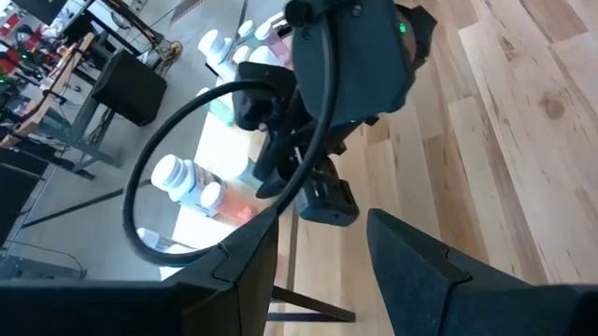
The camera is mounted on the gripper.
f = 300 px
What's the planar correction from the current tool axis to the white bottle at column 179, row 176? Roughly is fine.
left 144 millimeters, down 64 millimeters
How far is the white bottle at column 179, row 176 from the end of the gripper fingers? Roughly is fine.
about 264 millimeters
